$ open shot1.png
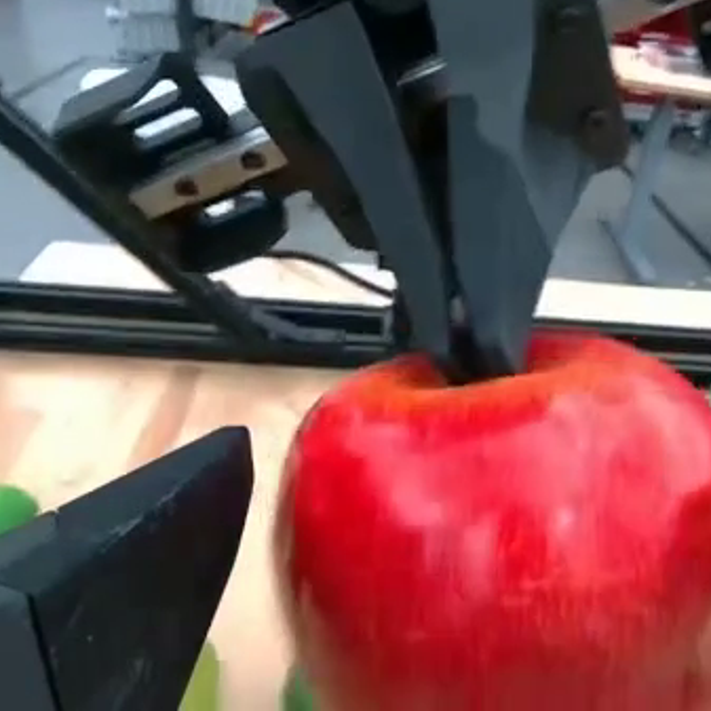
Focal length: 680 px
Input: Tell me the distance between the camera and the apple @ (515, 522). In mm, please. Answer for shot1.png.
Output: 83 millimetres
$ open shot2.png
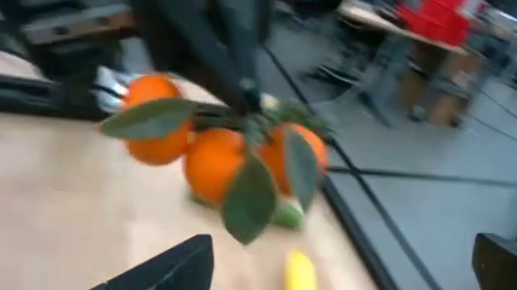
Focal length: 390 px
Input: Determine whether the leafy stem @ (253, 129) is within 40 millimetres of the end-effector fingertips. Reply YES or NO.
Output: NO
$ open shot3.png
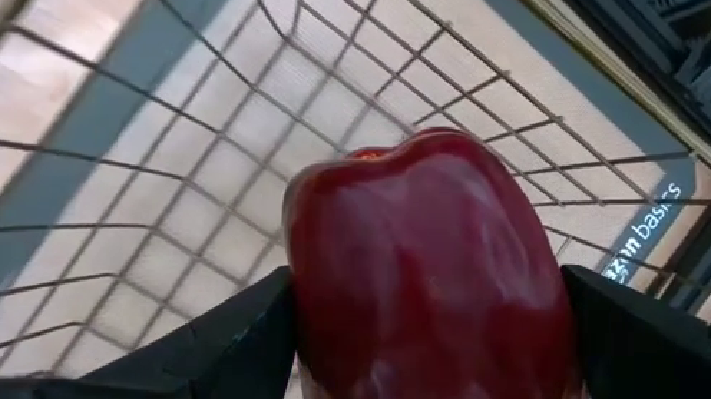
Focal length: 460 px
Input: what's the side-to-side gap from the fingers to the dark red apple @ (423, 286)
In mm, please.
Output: 3 millimetres to the left
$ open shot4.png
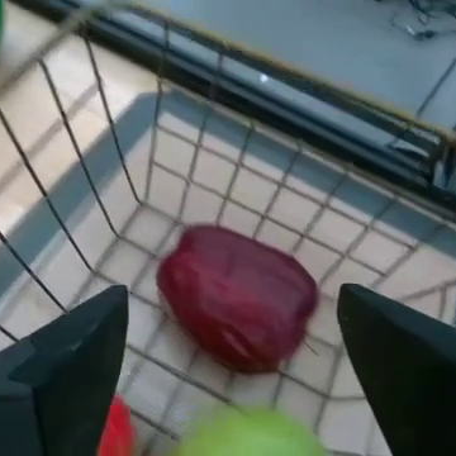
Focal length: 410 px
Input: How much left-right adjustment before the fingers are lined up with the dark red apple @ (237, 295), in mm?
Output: 10 millimetres to the right
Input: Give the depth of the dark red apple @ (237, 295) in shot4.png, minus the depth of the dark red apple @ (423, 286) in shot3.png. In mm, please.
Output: 104 millimetres
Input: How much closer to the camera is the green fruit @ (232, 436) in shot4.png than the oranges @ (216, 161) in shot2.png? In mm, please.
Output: 29 millimetres
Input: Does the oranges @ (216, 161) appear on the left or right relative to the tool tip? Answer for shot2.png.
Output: left
